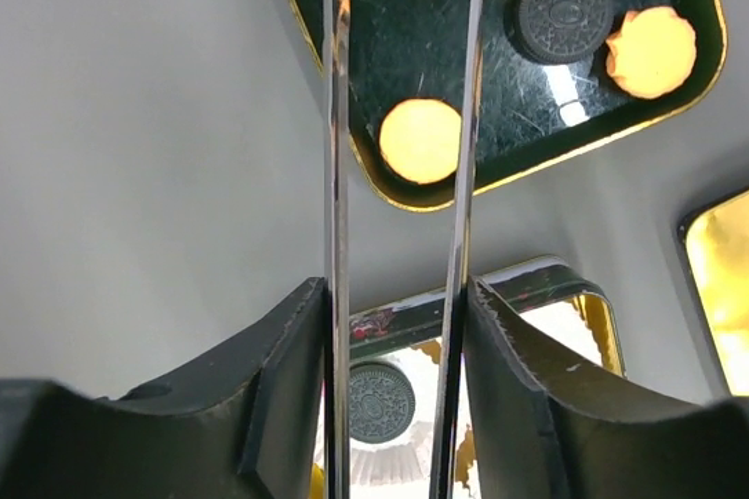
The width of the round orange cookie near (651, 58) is 40 mm.
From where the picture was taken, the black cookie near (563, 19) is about 251 mm away.
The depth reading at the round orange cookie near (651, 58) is 253 mm.
